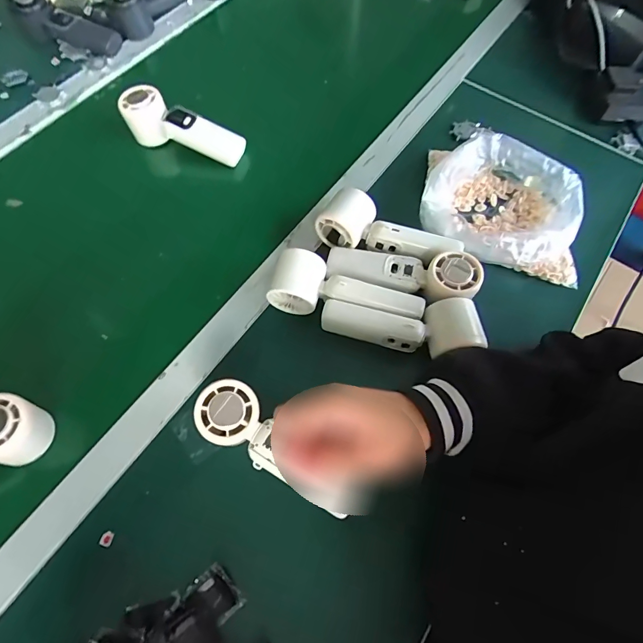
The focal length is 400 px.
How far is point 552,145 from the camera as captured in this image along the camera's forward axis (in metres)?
0.60

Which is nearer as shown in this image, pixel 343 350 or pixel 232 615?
pixel 232 615

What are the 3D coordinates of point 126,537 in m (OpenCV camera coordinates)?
(-0.174, 0.194, 0.357)

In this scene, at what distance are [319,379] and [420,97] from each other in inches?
18.04

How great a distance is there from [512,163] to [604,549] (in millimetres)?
427

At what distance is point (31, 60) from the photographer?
0.61 m

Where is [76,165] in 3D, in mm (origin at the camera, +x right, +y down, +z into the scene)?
(-335, -214, 542)

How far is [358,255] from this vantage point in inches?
18.04

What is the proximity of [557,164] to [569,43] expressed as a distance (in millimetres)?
284

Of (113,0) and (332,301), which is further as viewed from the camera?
(113,0)

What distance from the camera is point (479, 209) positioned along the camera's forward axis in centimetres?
52.1

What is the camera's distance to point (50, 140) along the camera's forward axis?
52.6cm

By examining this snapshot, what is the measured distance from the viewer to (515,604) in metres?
0.32

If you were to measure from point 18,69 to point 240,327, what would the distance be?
1.818 ft

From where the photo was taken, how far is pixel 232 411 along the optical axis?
35.4 cm

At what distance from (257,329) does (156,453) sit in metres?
0.16

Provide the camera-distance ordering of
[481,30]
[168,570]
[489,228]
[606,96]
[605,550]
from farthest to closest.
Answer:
[481,30] > [606,96] > [489,228] > [168,570] > [605,550]

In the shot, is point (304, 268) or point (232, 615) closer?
point (232, 615)

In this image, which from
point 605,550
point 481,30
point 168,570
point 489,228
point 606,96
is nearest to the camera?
point 605,550

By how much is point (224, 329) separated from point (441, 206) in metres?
0.29

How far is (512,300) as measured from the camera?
48.8 cm

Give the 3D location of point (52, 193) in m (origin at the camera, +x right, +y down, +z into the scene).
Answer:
(-0.360, -0.171, 0.530)

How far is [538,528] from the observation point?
1.079 feet
